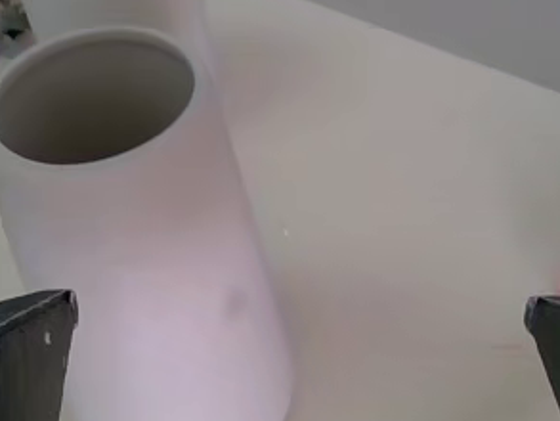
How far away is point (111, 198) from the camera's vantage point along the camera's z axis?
16.2 cm

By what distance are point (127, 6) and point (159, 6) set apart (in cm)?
1.4

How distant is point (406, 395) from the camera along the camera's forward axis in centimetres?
26.6

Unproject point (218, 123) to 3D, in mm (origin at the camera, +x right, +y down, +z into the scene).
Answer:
(-14, -20, 177)

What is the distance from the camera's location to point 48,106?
193 mm

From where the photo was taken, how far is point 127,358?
7.84 inches

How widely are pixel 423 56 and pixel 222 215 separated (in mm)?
244

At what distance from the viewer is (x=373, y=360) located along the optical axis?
275mm

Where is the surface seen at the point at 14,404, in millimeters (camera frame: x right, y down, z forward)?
(-28, 20, 77)

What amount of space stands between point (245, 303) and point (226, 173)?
1.60 inches

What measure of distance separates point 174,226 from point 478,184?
0.196 m

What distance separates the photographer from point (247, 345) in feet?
0.699

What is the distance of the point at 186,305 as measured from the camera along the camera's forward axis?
189mm

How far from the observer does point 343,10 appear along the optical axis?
43.0 centimetres

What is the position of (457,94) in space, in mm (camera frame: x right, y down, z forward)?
(86, -56, 377)

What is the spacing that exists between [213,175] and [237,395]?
0.076m

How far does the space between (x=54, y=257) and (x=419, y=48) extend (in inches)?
10.80

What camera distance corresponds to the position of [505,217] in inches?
12.64
